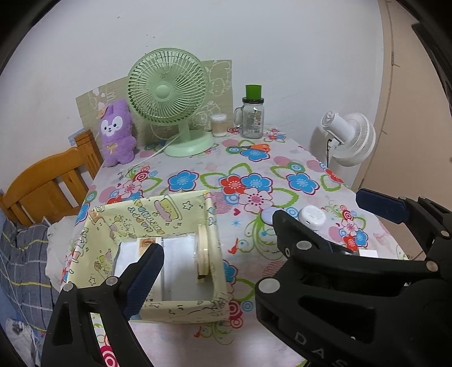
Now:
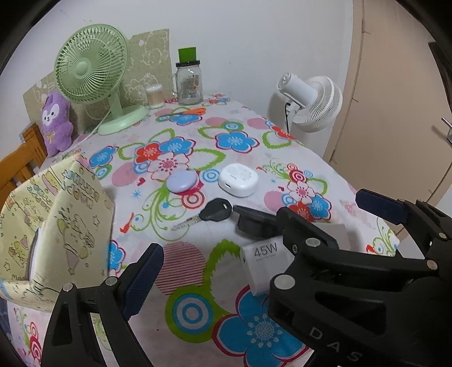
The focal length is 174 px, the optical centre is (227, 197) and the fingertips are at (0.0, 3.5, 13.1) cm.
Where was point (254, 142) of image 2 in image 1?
[316, 185]
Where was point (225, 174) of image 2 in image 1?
[305, 214]
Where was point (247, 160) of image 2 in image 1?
[314, 201]
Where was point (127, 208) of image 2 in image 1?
[231, 234]
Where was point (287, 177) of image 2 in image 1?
[341, 216]
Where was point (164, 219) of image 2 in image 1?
[265, 244]
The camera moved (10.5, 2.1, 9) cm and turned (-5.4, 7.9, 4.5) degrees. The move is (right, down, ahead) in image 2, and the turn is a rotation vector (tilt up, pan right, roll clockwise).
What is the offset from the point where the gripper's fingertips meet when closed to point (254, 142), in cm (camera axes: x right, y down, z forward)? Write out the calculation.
Same point in image 1: (316, 185)
Lens distortion: too large to triangulate
Depth ≈ 31.3 cm
Right of the camera ≈ 5.1 cm
Down from the camera ≈ -10.3 cm
Offset = (right, down, depth) - fingertips = (5.1, -10.3, 31.3) - (0.0, 3.5, 13.1) = (5.1, -13.8, 18.2) cm
Is that point where the fingertips would close? no
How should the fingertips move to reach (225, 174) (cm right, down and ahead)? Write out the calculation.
Same point in image 1: (305, 214)
Lens distortion: too large to triangulate
Depth ≈ 22.2 cm
Right of the camera = (x - centre x) · depth / focal length = (225 - 227) · 22.2 / 174 = -0.3 cm
Down from the camera = (y - centre y) · depth / focal length = (174 - 197) · 22.2 / 174 = -2.9 cm
Offset = (right, down, depth) - fingertips = (-0.3, -2.9, 22.2) - (0.0, 3.5, 13.1) = (-0.3, -6.4, 9.1) cm
Is that point where the fingertips would close? no
